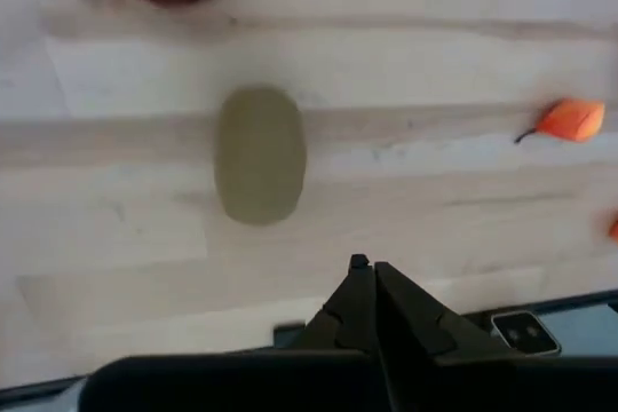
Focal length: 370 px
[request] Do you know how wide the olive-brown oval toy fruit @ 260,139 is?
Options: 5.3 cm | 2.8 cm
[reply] 5.3 cm
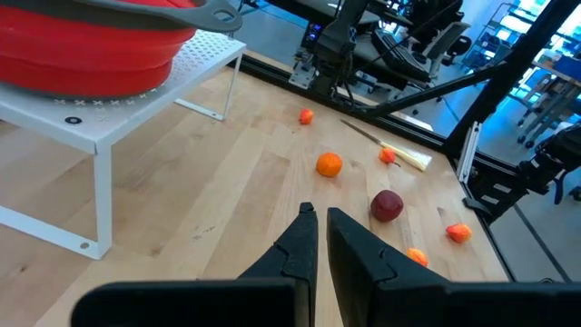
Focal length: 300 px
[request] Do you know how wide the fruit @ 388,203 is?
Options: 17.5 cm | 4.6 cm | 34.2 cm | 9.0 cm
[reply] 4.6 cm
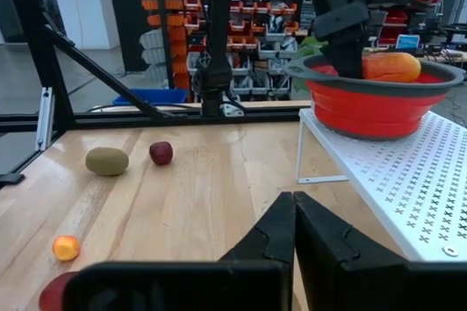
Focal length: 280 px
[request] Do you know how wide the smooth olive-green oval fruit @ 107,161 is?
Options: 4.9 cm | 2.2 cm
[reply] 4.9 cm
